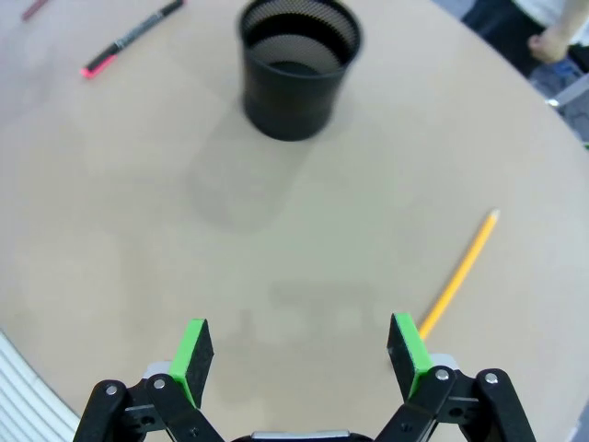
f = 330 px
The distance between the lens and pixel <224, 222> is 26 cm.
The actual distance between pixel <118, 351> and the yellow-orange pencil at <457, 273> is close to 30 cm.
The camera is separated from pixel <118, 351> by 24 cm.
Along the camera's viewing axis, the yellow-orange pencil at <457, 273> is 27 cm out.
